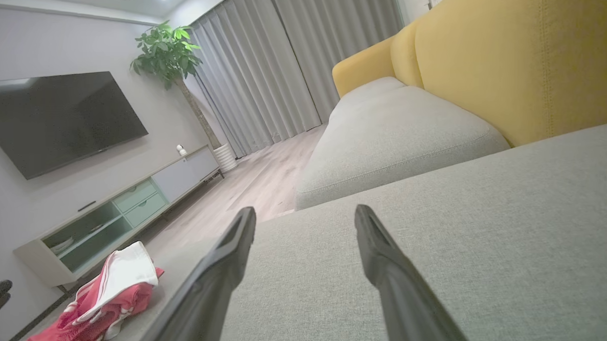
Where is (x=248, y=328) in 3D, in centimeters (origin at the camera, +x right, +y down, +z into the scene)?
(-6.2, 17.6, 25.8)

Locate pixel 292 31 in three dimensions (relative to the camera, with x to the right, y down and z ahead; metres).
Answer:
(-0.151, -1.920, 3.568)

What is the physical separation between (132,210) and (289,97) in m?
2.663

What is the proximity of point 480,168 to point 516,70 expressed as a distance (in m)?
0.285

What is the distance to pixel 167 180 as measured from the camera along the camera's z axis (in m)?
2.478

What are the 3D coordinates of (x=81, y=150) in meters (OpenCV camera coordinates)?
(-1.930, -0.177, 2.090)

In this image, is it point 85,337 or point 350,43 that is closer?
point 85,337

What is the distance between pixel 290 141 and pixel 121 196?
229.6 cm

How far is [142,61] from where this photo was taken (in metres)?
3.052

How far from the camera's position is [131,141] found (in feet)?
8.519

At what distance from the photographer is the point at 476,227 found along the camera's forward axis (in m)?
0.257

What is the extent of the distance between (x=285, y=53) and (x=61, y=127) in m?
2.760

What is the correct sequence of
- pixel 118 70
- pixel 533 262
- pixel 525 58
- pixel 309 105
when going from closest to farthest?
pixel 533 262 < pixel 525 58 < pixel 118 70 < pixel 309 105

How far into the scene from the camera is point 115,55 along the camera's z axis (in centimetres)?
282.2

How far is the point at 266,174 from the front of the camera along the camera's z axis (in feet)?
8.277

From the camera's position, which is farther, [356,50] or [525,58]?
[356,50]

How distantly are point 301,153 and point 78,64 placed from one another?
2352 mm

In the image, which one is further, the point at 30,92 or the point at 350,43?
the point at 350,43

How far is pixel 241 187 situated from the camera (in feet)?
8.067

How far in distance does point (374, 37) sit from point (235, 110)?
2308 millimetres

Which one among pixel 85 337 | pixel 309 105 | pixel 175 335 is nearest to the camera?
pixel 175 335

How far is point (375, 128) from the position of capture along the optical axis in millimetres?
866

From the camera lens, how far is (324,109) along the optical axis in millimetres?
3884
